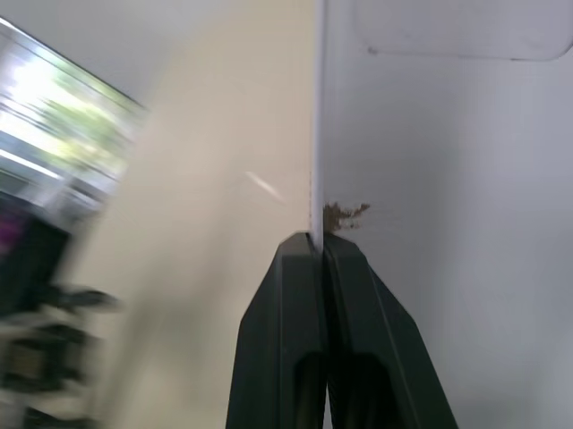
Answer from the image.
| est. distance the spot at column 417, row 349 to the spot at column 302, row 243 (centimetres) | 3 |
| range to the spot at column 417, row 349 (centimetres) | 6 |
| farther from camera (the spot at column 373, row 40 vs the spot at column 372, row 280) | spot at column 373, row 40 |
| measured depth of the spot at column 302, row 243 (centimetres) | 8 |
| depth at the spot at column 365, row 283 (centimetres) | 7 |
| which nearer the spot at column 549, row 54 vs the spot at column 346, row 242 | spot at column 346, row 242 |
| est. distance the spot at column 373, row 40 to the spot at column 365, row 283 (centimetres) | 11 |
